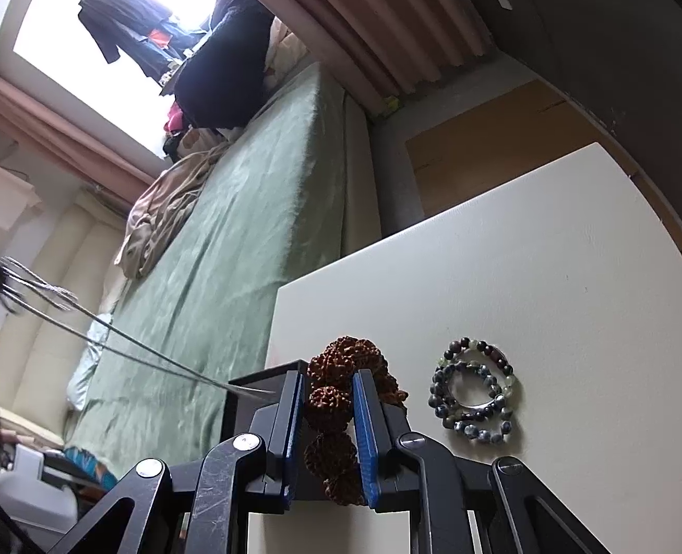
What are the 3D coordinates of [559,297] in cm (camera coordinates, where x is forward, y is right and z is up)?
(20.2, 16.5, -1.2)

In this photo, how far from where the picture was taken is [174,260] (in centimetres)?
101.2

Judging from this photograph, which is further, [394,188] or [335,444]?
[394,188]

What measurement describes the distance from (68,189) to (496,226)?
2.876 metres

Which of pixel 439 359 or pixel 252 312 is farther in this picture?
pixel 252 312

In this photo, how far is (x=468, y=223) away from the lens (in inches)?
11.71

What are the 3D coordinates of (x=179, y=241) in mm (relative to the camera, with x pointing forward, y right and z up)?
(1089, -596, 141)

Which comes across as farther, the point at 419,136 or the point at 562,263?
the point at 419,136

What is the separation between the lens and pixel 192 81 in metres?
1.283

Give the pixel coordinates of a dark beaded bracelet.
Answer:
[474, 391]

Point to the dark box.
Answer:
(258,399)

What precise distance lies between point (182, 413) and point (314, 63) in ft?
4.986

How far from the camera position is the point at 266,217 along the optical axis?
0.628 meters

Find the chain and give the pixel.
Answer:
(330, 409)

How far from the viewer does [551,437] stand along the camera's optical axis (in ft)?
0.515

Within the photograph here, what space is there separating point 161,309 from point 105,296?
1.355 m

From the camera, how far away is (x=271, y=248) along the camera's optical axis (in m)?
0.543

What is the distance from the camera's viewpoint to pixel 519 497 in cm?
5.2

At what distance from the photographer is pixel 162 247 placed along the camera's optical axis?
122.1cm

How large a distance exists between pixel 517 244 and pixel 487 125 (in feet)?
3.346
